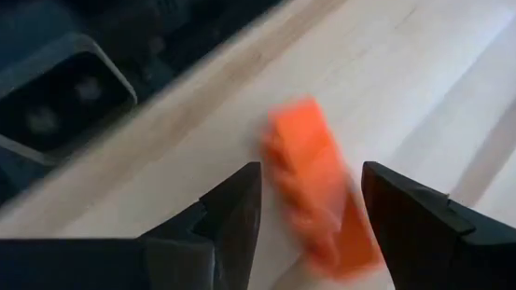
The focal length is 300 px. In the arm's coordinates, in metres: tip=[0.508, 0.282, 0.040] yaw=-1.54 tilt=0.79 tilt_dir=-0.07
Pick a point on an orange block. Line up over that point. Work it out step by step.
Orange block: at (313, 186)
Going straight down, the gripper lands at: (316, 175)
Gap right in the image ~ -0.002 m
Gap up in the image ~ -0.006 m
Image right, in the arm's axes = (cos(yaw), sin(yaw)) = (cos(-1.54), sin(-1.54)) = (0.031, -1.000)
Image up, in the arm's axes = (-sin(yaw), cos(yaw)) = (1.000, 0.031)
Move = gap right * image right + gap up * image up = -0.002 * (0.031, -1.000) + (-0.006) * (1.000, 0.031) = (-0.006, 0.002) m
Target = tip + move = (0.508, 0.282) + (-0.006, 0.002) = (0.502, 0.284) m
Length of the move = sqrt((-0.006)**2 + 0.002**2) = 0.006 m
Lined up before the move (within 0.02 m)? 0.006 < 0.02, so yes
